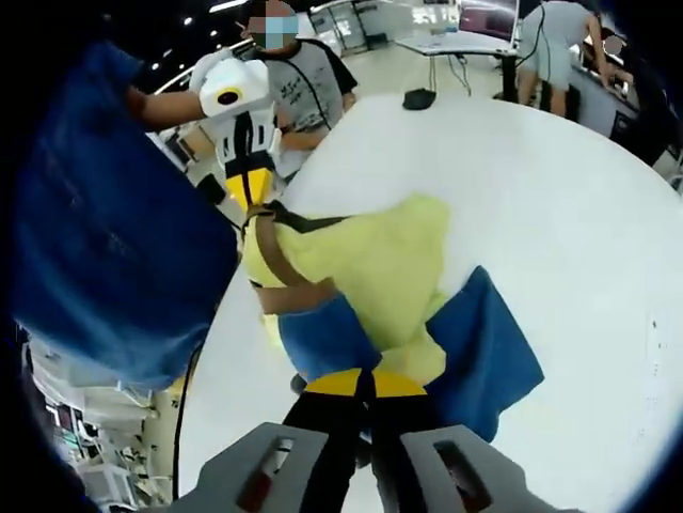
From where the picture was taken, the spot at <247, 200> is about 20.9 cm away.
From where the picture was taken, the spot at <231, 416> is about 18.8 cm away.
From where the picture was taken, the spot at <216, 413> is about 19.1 cm away.
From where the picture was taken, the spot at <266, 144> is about 18.9 cm away.
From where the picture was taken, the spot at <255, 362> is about 22.8 cm away.
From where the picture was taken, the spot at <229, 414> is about 18.9 cm away.
